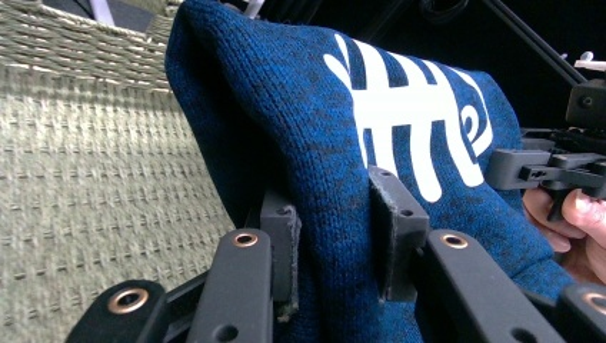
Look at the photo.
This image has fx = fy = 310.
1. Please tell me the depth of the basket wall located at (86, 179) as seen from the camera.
0.255 m
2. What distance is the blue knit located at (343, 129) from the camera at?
0.087 m
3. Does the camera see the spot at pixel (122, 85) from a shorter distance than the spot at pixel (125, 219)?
No
